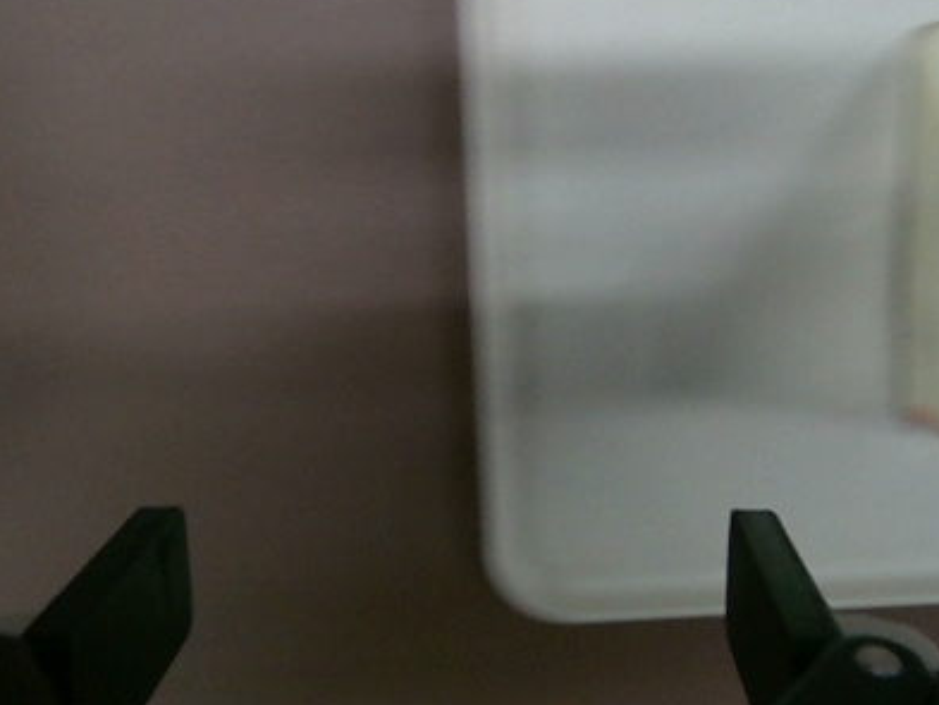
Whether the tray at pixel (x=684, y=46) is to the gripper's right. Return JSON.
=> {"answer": true}
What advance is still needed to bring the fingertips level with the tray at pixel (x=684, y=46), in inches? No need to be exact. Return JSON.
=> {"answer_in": 6}
